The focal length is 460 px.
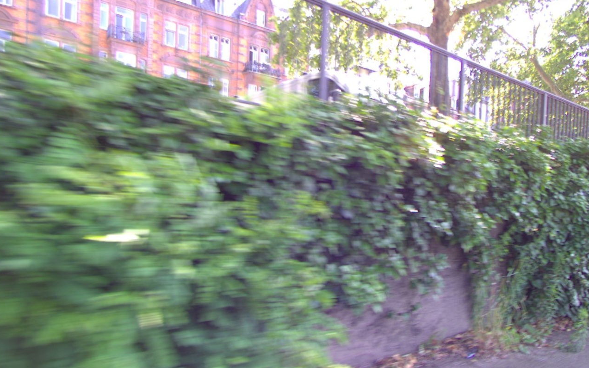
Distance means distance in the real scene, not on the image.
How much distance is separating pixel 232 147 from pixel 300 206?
613mm

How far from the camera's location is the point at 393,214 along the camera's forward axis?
10.5ft

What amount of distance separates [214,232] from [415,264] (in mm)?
2269

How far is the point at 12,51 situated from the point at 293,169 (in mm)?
1446

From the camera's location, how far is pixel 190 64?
2.44 meters

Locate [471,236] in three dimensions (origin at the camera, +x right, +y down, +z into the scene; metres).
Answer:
(1.54, 0.43, 3.88)

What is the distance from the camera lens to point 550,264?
5.02 metres

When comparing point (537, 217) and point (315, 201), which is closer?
point (315, 201)

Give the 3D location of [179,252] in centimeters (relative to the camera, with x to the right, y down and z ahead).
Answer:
(-61, 35, 247)

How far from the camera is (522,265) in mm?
5086

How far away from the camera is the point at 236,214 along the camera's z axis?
2628 mm

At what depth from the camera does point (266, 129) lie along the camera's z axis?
2.68 metres

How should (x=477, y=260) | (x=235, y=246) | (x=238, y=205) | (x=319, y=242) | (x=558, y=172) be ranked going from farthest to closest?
(x=558, y=172) > (x=477, y=260) > (x=319, y=242) > (x=238, y=205) > (x=235, y=246)

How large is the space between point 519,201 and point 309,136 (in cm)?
267

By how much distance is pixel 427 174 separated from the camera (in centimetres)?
353

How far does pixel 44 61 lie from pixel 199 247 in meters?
1.24

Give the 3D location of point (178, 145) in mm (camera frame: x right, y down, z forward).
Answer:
(-575, -182, 2358)

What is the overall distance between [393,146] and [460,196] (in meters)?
1.16

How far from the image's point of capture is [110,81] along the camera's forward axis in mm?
2122

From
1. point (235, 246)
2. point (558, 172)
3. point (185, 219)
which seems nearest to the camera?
point (185, 219)

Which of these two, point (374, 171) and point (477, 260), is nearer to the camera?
point (374, 171)

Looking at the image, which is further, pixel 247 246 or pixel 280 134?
pixel 280 134

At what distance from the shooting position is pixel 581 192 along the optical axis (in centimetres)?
498
